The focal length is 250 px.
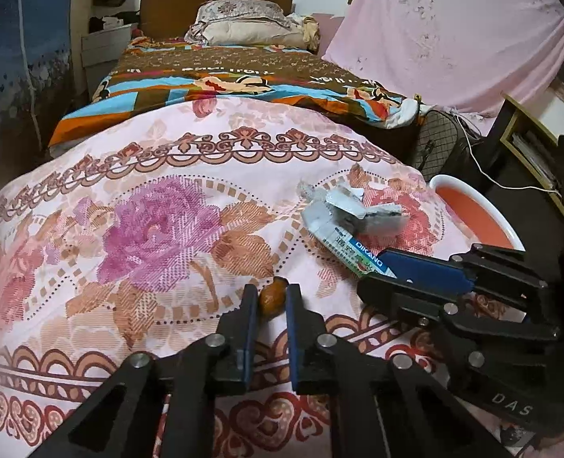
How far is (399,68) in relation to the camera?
1044mm

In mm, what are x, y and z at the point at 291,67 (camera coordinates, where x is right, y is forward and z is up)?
(54, 1027, 799)

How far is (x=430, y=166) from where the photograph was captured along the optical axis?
767mm

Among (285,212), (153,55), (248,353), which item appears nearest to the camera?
(248,353)

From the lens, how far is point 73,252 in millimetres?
109

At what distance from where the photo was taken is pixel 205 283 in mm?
112

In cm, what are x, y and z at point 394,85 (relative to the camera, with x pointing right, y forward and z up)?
(64.2, 110.9, 80.4)

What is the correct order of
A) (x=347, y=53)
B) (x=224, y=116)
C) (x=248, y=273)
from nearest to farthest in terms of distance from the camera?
(x=248, y=273)
(x=224, y=116)
(x=347, y=53)

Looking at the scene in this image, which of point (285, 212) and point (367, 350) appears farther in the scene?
point (285, 212)

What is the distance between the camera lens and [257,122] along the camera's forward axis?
203mm

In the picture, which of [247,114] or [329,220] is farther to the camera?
[247,114]

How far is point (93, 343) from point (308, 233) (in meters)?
0.13

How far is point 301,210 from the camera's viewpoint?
16.4 centimetres

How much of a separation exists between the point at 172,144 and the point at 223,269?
0.11 metres

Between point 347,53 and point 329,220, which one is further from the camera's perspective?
point 347,53

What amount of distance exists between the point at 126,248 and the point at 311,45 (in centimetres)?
216.4

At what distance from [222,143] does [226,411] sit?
0.17m

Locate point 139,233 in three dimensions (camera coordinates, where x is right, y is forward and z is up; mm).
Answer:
(-84, 128, -2)

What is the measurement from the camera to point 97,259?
0.366 feet

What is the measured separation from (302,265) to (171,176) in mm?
103

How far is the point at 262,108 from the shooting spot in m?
0.22

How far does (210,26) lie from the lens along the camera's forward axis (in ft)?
4.21

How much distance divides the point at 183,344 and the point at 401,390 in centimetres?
8.7
